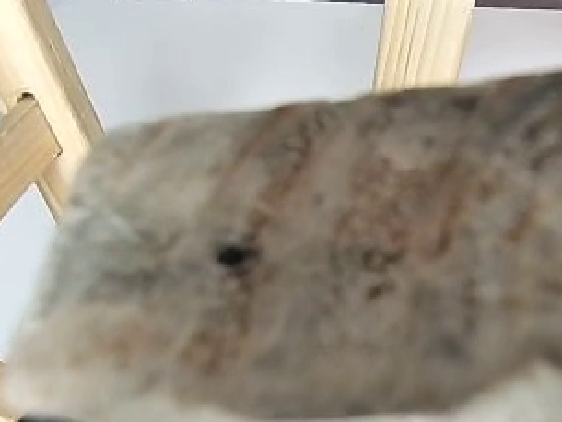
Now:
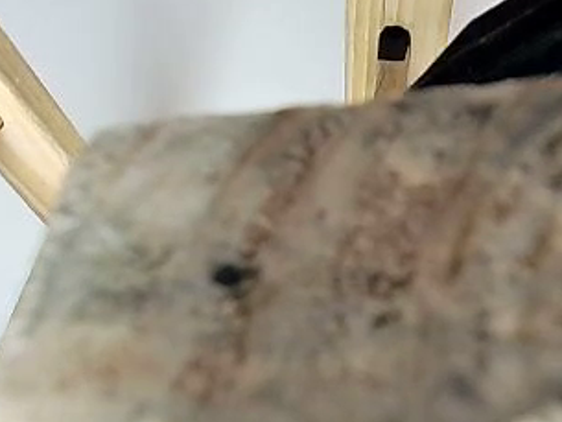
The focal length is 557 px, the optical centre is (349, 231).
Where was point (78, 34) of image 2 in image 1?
[116, 86]
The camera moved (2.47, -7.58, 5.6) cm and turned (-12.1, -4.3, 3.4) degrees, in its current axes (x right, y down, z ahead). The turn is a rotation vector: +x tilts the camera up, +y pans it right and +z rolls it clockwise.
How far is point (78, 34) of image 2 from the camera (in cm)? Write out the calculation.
Match in image 1: (116, 86)
Lens distortion: small
Without the rotation = (116, 86) rotated by (12.1, 4.3, -3.4) degrees = (136, -28)
Shift in y = -28 − 34 = -62 px
Pixels from centre = -28 − 231 = -259 px
Depth = (focal length × move down − pixels from centre × move ahead) / shift = (557 × (-7.58) − (-259) × 5.6) / (-62) = (-4222.06 − (-1450.4)) / (-62) = -2771.66 / (-62) = 44.7 cm
